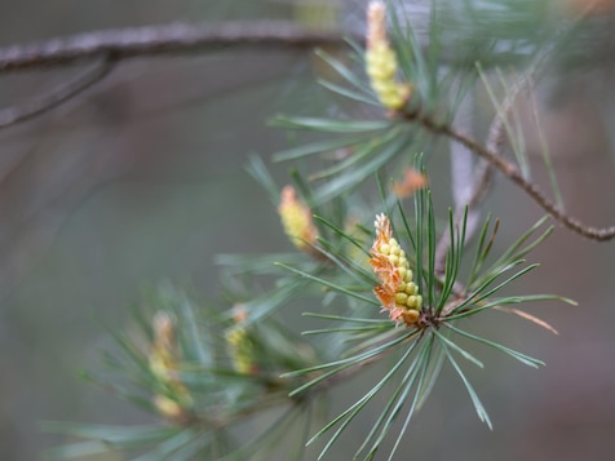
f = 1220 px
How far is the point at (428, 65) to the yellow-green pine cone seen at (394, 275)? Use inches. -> It's about 4.3 inches.
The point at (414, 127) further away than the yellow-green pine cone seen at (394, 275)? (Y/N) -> Y
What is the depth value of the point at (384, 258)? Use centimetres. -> Looks like 29.0 centimetres.
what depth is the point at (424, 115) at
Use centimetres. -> Around 37.1 centimetres.
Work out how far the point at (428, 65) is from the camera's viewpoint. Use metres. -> 0.381 metres.
